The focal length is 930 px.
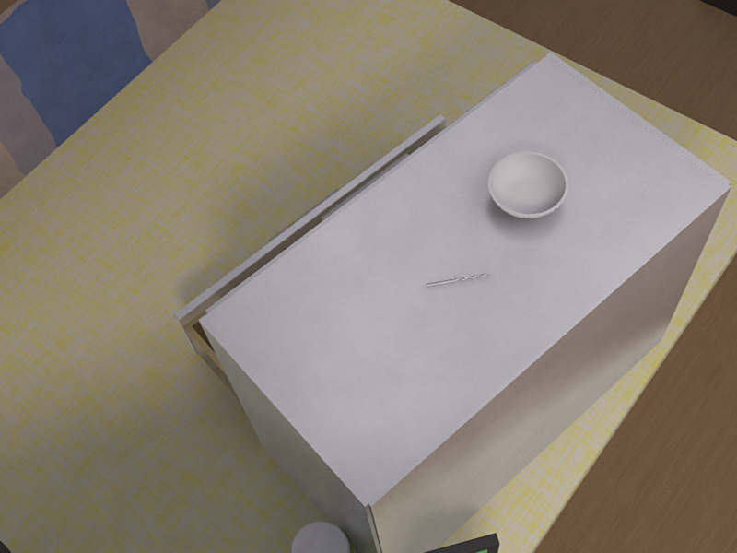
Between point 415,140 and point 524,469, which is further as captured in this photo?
point 415,140

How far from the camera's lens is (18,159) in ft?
4.915

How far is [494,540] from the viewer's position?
66.1 cm

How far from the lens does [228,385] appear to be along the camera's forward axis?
1.285 meters

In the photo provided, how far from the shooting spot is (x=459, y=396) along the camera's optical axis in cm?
88.5

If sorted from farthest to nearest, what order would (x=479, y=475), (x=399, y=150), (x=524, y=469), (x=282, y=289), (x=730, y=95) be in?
(x=730, y=95) → (x=399, y=150) → (x=524, y=469) → (x=479, y=475) → (x=282, y=289)

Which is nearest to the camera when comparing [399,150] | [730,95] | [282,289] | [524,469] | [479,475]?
[282,289]

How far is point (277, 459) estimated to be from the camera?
1.222 metres

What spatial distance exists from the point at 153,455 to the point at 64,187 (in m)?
0.499

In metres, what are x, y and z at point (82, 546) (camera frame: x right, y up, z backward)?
(-0.374, -0.353, -1.217)

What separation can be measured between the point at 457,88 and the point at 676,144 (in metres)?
0.600

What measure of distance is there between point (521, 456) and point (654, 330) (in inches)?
9.62

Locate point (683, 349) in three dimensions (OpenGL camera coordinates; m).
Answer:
(0.746, -0.174, -2.206)

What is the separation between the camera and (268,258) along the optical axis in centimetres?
129.2

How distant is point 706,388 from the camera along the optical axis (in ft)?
7.066

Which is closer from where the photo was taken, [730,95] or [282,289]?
[282,289]

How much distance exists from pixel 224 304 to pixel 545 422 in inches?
16.83

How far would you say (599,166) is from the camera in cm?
100.5

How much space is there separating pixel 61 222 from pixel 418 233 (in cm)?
73.7

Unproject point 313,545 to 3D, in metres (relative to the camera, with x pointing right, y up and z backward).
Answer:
(-0.064, -0.314, -1.088)

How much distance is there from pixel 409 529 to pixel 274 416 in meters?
0.199

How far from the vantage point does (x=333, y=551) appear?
108.3cm

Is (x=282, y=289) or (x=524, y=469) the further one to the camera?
(x=524, y=469)
